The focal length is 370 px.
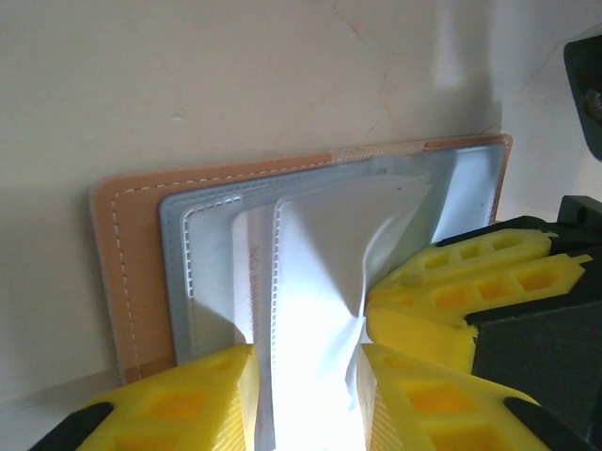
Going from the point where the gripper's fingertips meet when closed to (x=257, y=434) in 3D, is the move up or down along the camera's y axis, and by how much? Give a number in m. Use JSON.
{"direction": "down", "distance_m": 0.035}

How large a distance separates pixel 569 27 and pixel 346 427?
0.199 meters

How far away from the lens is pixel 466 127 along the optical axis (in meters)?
0.140

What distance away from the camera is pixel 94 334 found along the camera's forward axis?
82mm

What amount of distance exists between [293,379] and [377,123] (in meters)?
0.087

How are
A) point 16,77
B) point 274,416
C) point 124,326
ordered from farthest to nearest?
point 274,416
point 124,326
point 16,77

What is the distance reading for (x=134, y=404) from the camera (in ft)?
0.209

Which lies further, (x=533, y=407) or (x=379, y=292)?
(x=379, y=292)

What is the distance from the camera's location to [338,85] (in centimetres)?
9.8

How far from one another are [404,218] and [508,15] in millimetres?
82

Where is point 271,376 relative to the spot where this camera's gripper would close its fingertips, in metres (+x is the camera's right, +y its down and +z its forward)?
(-0.011, 0.013, 0.023)

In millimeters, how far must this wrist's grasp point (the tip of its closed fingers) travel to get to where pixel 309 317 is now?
25

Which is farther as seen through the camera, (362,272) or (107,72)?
(362,272)

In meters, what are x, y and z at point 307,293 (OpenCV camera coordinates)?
(0.002, 0.021, 0.114)

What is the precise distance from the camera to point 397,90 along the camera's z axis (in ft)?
0.367

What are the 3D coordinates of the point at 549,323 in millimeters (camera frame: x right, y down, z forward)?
(62, 25, 91)

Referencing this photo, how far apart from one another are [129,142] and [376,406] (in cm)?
7.2

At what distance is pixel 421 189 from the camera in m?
0.132

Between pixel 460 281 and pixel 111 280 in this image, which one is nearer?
pixel 111 280

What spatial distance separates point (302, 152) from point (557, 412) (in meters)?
0.098

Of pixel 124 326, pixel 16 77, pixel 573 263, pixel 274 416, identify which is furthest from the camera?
pixel 274 416

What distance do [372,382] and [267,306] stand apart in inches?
1.57

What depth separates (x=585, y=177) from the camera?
23.7cm

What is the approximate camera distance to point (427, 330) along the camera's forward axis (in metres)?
0.105

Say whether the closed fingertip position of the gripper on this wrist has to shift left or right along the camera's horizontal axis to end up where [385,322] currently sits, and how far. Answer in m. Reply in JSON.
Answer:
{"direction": "right", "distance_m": 0.025}

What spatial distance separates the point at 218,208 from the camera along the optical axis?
0.087 meters

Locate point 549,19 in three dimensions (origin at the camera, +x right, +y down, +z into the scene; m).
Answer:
(0.101, -0.084, 0.149)
